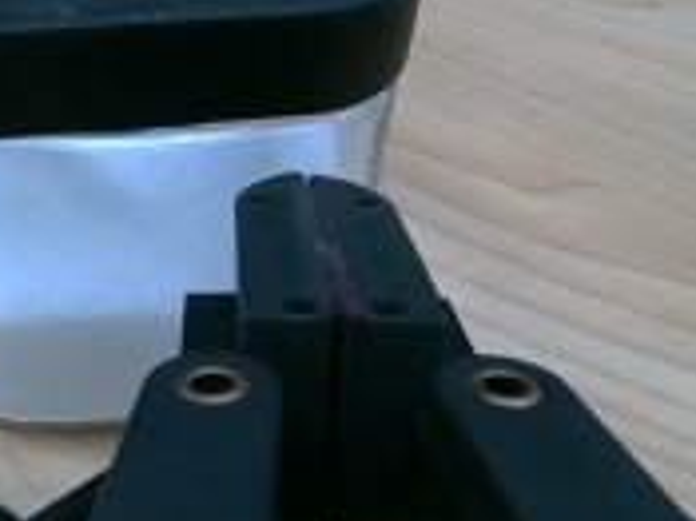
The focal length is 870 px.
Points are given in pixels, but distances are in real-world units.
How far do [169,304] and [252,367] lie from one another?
0.05 metres

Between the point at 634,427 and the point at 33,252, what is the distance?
109 mm

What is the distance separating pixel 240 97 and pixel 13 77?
1.02 inches

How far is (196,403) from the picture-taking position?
0.07 metres

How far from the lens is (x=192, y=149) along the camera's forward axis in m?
0.10

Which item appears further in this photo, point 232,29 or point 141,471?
point 232,29

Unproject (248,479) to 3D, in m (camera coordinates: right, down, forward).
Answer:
(-0.007, 0.015, 0.062)

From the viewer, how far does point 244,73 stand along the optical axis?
9.8 centimetres

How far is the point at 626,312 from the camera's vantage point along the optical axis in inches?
7.15

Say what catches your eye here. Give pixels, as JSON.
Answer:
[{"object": "square glass jar", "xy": [125, 121]}]

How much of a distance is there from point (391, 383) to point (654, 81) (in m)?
0.19

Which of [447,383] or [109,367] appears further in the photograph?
[109,367]

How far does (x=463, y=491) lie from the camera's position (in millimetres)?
69

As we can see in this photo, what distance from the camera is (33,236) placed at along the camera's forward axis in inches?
4.51

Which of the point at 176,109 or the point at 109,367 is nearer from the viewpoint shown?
the point at 176,109

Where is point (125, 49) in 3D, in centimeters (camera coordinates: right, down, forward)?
(-2.4, -2.3, 9.2)

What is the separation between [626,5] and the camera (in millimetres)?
272

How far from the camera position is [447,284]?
182 millimetres
